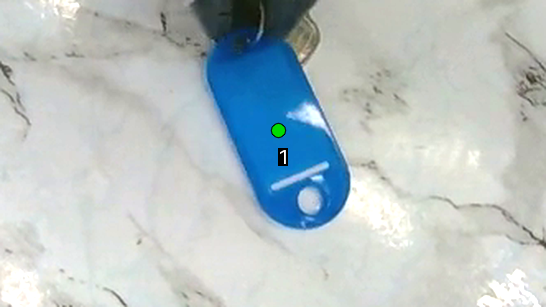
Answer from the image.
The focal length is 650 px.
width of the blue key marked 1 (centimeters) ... 2
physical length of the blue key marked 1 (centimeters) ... 5
